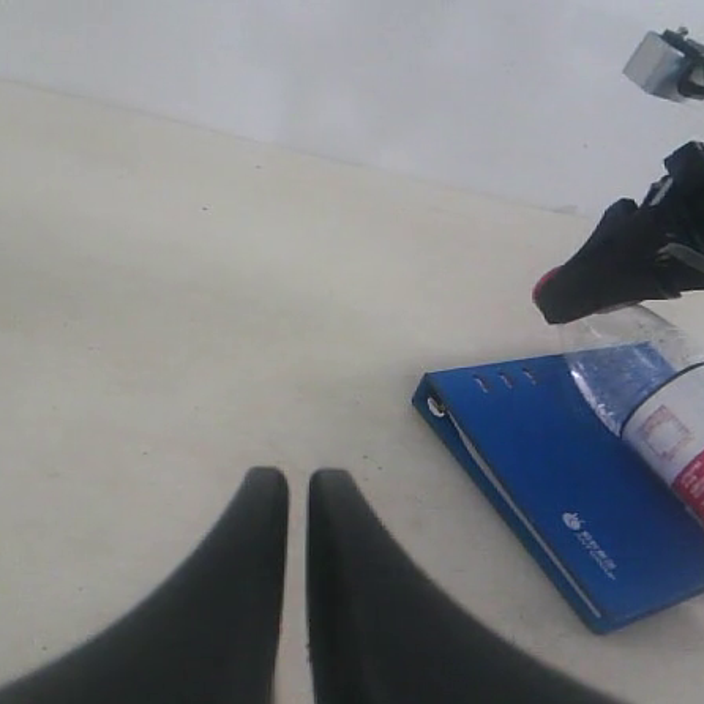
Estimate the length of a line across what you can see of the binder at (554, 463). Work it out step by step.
Real span ≈ 15.4 cm
Opposite edges: (476, 366), (668, 606)
Apparent span = √((668 − 476)² + (606 − 366)²) = 307 px
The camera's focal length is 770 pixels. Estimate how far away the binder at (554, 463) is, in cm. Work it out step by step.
Distance from the camera = focal length × real span / apparent span = 770 × 15.4 / 307 = 38.6 cm
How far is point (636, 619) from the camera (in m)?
0.348
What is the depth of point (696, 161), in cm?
36.1
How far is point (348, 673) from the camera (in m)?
0.064
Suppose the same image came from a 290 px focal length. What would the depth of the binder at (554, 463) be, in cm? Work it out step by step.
Distance from the camera = focal length × real span / apparent span = 290 × 15.4 / 307 = 14.5 cm
